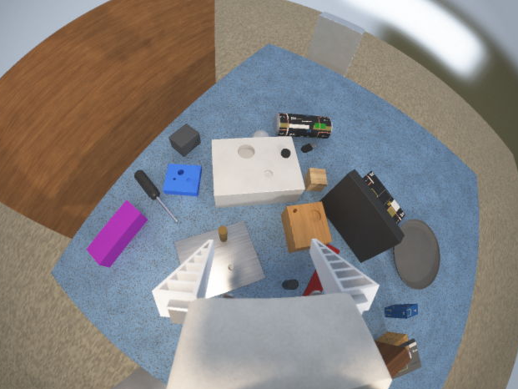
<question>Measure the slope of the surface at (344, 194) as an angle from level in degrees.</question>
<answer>approx. 73°</answer>
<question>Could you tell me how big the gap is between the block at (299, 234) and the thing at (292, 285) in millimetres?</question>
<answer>approx. 50 mm</answer>
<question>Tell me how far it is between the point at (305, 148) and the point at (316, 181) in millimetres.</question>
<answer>approx. 102 mm</answer>
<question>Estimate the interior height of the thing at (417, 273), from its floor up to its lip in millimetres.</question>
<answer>approx. 11 mm</answer>
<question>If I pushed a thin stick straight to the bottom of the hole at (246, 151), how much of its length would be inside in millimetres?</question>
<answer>approx. 14 mm</answer>
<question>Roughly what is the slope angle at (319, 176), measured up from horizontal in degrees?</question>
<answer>approx. 0°</answer>
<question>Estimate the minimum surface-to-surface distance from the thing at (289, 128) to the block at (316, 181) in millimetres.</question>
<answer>approx. 92 mm</answer>
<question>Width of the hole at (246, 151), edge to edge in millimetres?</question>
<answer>approx. 32 mm</answer>
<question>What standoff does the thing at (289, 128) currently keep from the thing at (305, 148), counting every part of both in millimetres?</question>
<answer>approx. 12 mm</answer>
